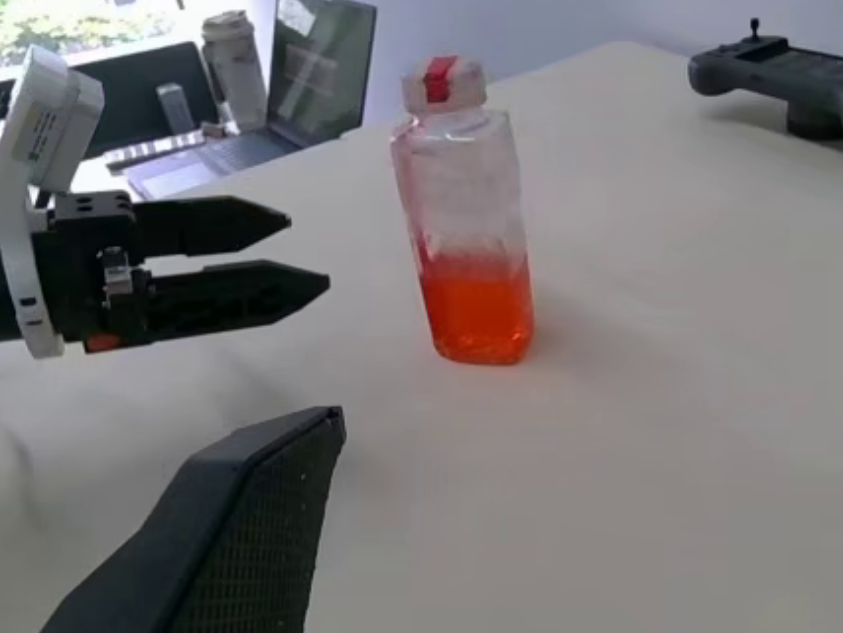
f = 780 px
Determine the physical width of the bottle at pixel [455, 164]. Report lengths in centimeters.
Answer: 5.8 cm
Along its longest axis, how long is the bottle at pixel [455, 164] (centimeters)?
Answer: 16.1 cm
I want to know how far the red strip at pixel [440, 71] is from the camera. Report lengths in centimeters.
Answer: 36.3 cm
